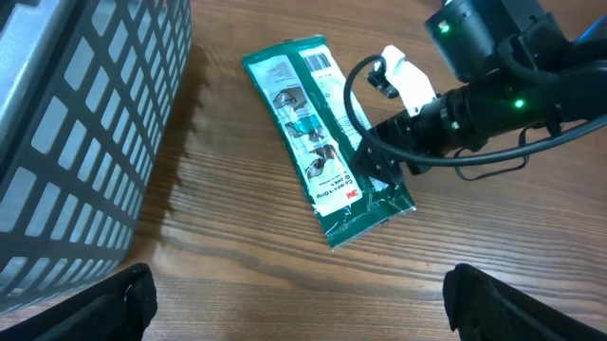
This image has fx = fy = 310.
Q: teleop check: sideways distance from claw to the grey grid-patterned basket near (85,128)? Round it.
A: Left by 5 inches
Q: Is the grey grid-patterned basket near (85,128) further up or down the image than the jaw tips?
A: Up
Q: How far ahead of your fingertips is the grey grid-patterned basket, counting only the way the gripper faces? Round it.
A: ~4 inches
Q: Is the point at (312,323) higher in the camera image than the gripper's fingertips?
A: No
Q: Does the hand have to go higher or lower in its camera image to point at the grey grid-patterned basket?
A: Up
